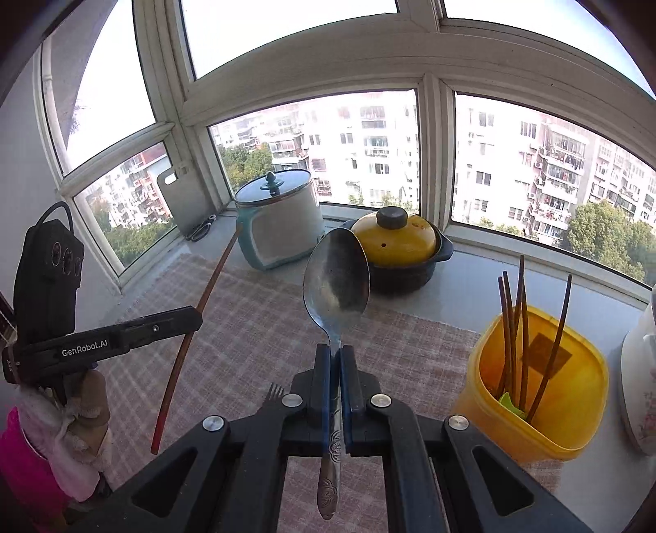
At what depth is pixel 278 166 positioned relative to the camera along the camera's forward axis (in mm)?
623

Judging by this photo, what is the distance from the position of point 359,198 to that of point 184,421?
0.58 m

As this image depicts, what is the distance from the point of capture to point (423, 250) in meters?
0.35

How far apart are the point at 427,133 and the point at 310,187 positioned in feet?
0.80

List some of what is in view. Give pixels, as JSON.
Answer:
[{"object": "spoon", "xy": [336, 279]}]

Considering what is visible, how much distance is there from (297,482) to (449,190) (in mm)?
539

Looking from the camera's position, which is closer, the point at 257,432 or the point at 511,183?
the point at 257,432

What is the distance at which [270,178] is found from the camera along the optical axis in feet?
1.49

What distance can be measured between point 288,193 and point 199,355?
0.32 meters

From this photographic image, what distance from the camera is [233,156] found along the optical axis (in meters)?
0.66

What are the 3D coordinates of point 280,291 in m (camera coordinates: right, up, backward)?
(-0.092, -0.011, -0.458)

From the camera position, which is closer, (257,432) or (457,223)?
(257,432)

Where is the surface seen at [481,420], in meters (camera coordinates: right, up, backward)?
(0.125, -0.111, -0.159)

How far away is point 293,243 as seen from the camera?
0.49 m

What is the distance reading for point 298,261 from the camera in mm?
517

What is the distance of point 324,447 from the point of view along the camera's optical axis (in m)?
0.07

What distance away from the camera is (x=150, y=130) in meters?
0.50

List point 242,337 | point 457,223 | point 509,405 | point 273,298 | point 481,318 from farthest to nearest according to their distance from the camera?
point 457,223 > point 273,298 > point 242,337 > point 481,318 > point 509,405
